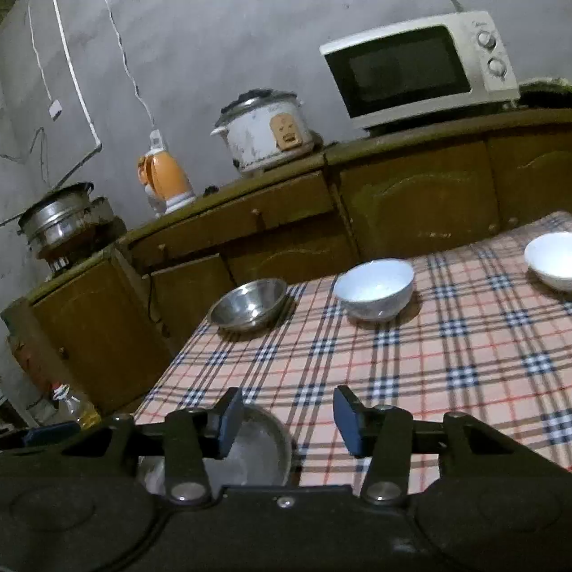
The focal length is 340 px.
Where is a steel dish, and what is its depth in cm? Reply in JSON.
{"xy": [257, 296], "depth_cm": 70.5}
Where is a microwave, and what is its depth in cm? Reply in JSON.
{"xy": [407, 69], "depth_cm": 61.5}
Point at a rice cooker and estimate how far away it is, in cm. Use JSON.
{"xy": [265, 132], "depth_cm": 88.6}
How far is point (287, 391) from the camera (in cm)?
47.1
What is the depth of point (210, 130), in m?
1.260
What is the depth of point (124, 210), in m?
1.615
